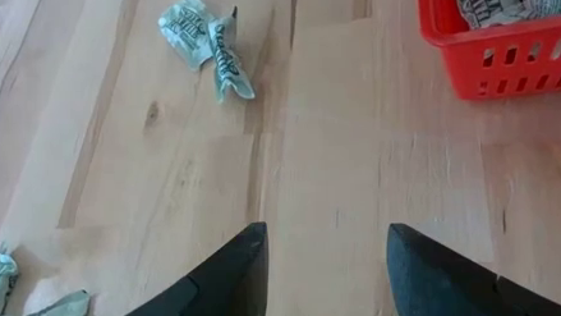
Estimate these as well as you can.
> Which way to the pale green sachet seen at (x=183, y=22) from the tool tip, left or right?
From the hand's current position, the pale green sachet seen at (x=183, y=22) is to the left.
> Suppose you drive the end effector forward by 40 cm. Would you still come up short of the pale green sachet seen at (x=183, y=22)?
no
